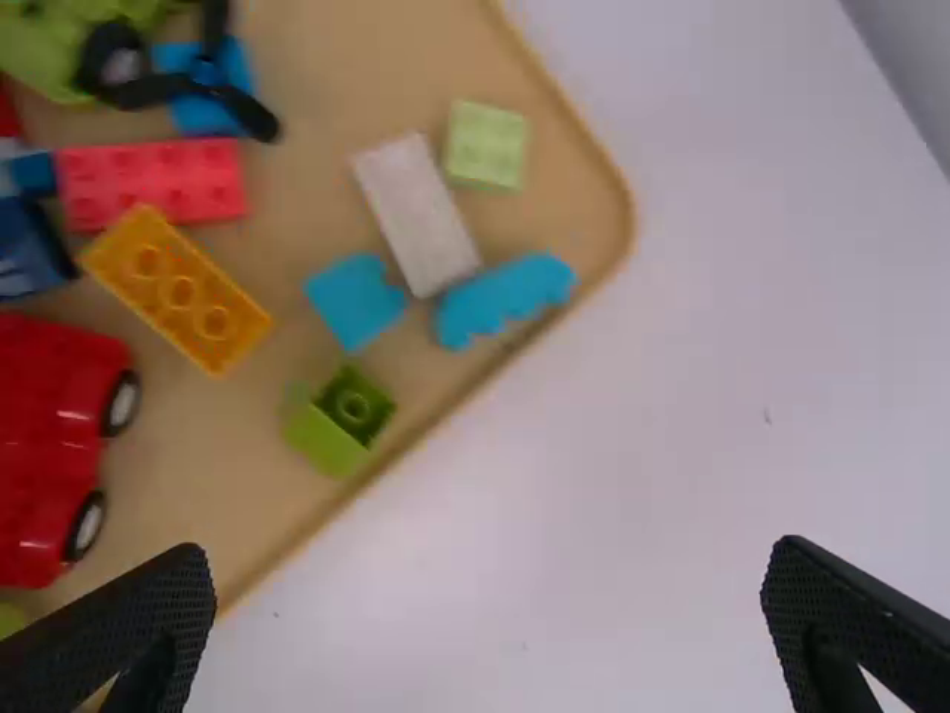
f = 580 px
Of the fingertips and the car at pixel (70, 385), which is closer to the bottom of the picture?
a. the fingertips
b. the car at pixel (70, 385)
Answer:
a. the fingertips
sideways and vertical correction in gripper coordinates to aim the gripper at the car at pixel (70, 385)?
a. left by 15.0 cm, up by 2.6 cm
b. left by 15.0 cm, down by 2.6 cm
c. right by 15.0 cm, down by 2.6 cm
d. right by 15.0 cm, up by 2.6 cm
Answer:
b. left by 15.0 cm, down by 2.6 cm
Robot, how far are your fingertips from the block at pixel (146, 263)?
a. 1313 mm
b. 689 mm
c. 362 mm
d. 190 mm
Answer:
d. 190 mm
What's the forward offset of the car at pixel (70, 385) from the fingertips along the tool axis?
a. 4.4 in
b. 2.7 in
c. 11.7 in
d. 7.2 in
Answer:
a. 4.4 in
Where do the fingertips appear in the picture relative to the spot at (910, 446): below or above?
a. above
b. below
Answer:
b. below
